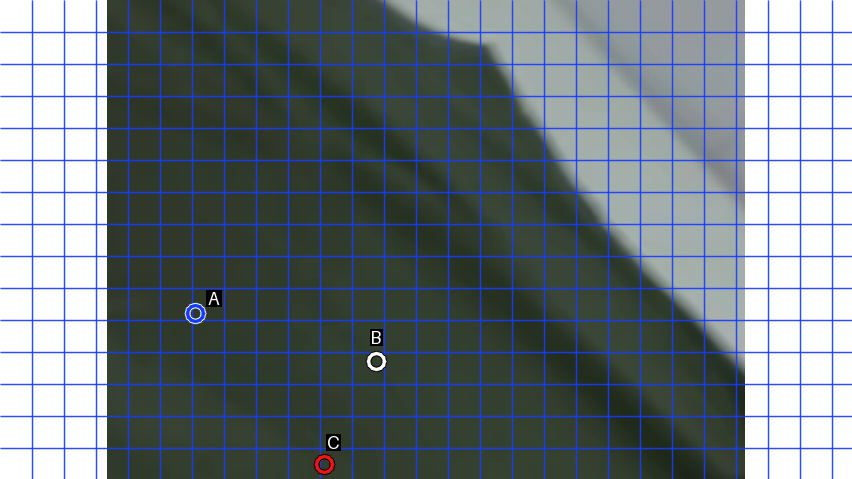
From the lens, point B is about 45 cm away.
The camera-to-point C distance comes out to 38 cm.
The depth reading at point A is 39 cm.
